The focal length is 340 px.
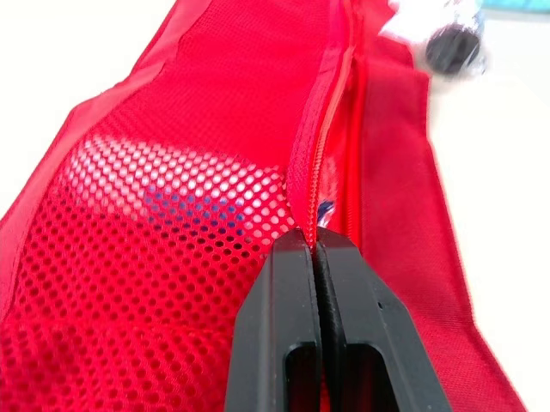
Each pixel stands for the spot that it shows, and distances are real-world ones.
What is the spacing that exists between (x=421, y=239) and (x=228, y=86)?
11.2 centimetres

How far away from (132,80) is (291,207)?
0.130m

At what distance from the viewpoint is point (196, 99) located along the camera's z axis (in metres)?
0.154

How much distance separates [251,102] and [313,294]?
111 mm

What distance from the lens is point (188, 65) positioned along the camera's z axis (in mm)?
181

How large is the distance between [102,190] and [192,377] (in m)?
0.073

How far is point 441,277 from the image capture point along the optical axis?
0.113 meters

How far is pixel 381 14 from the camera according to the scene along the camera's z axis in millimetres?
207

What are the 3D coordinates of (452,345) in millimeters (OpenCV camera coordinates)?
(52, 41, 100)

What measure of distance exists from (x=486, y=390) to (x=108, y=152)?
0.147m

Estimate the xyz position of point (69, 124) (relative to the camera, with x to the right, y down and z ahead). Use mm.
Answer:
(-105, -42, 168)

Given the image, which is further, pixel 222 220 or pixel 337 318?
pixel 222 220

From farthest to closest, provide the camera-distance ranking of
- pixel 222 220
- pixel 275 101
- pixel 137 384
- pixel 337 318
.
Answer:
pixel 275 101
pixel 222 220
pixel 137 384
pixel 337 318

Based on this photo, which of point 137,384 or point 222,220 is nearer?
point 137,384

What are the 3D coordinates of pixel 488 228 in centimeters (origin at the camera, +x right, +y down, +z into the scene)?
(8.3, 0.8, 13.2)

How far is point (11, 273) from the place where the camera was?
11.2cm

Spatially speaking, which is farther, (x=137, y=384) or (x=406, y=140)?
(x=406, y=140)

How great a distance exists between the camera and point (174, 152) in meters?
0.127

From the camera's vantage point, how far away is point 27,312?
104mm

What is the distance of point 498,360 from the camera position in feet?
0.320

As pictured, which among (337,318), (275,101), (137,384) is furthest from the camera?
(275,101)

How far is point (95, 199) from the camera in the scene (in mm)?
120
